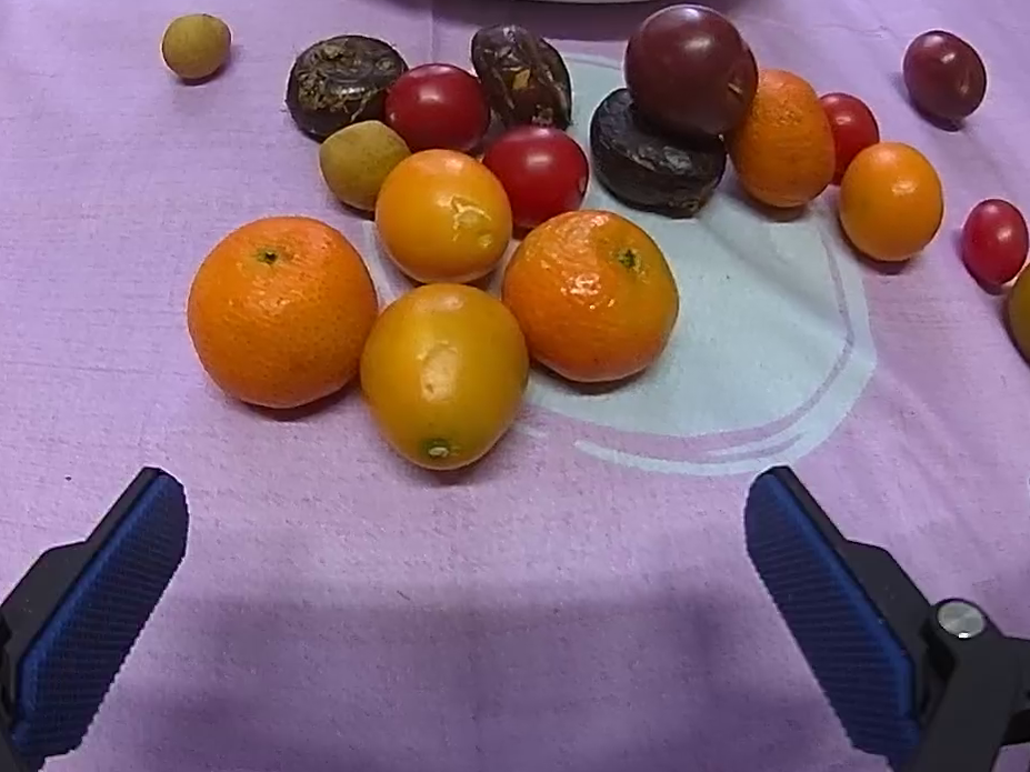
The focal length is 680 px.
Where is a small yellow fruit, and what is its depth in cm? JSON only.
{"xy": [360, 153], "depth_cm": 18.8}
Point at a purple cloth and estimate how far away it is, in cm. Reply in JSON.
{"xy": [489, 730], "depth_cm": 12.0}
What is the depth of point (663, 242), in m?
0.198
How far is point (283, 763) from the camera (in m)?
0.114
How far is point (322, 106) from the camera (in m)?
0.210
